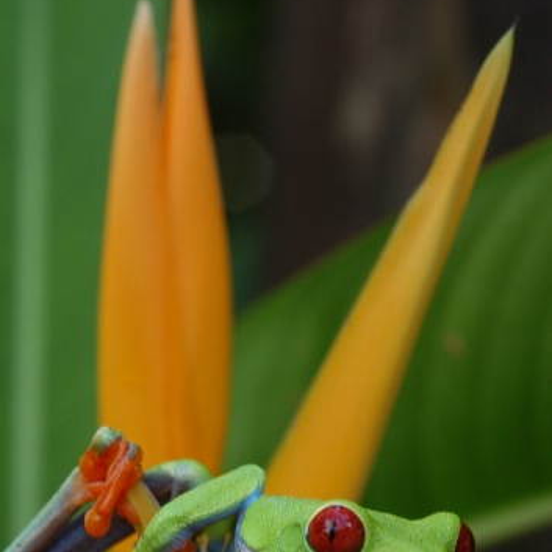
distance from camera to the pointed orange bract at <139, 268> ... 16.8 centimetres
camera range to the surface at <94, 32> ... 21.5 centimetres
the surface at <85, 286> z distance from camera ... 21.2 centimetres
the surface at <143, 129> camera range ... 16.9 centimetres
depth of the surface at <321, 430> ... 16.6 centimetres
